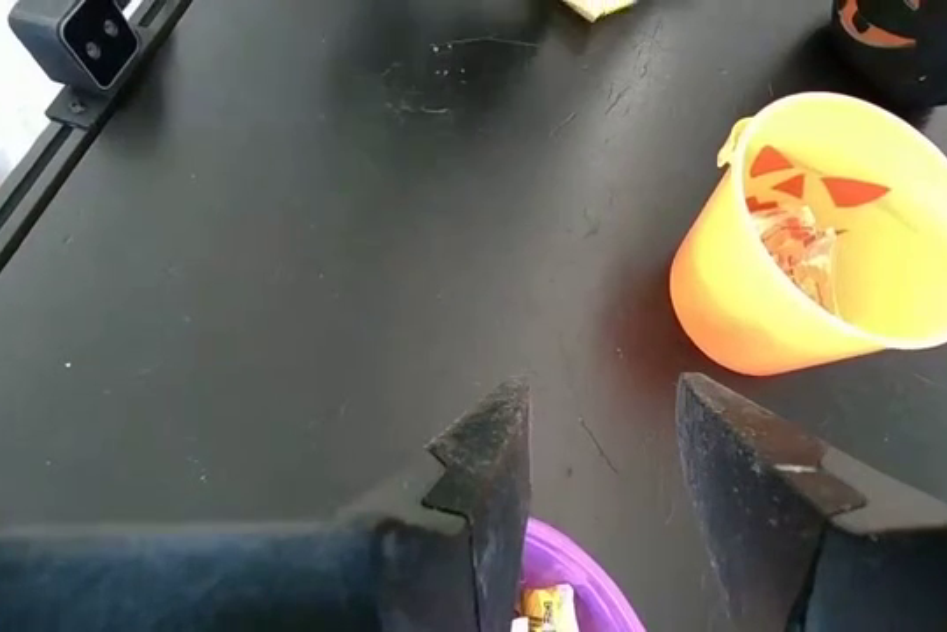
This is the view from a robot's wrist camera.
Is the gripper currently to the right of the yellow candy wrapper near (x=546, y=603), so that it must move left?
yes
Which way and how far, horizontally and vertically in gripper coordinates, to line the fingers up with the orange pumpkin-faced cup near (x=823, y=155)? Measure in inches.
6.0 to the right; 1.0 up
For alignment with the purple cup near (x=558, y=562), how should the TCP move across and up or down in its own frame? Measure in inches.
0.3 to the left; 3.9 down
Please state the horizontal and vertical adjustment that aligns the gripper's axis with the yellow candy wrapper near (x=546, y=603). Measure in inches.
0.4 to the left; 4.8 down
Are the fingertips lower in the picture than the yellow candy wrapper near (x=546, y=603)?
no
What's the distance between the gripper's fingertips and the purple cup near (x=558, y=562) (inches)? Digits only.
4.6
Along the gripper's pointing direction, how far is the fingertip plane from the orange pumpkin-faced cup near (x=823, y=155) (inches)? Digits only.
9.9
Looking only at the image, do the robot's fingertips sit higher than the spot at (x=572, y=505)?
yes
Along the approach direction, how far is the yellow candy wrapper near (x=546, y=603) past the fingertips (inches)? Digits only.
2.6
